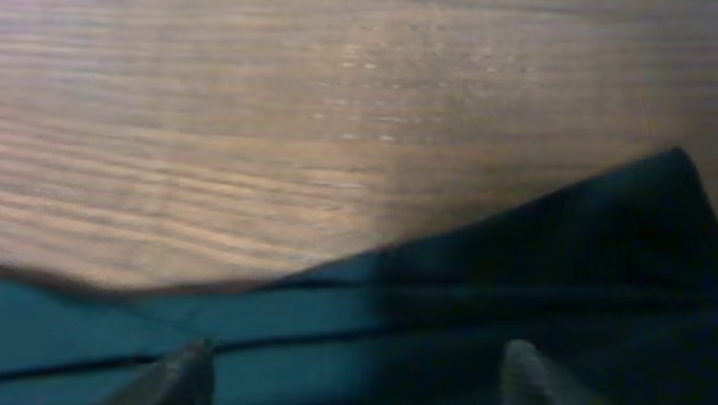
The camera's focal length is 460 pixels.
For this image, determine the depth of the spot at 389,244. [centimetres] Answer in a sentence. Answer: From the lens, the spot at 389,244 is about 16.8cm away.
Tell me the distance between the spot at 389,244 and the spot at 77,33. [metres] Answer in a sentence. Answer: The spot at 77,33 lies at a distance from the spot at 389,244 of about 0.190m.
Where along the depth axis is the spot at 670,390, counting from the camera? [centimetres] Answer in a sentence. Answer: The distance from the camera to the spot at 670,390 is 13.2cm.
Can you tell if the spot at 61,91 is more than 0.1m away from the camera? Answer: Yes.
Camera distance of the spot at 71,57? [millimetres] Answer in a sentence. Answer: The estimated depth of the spot at 71,57 from the camera is 225mm.
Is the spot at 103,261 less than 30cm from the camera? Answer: Yes.
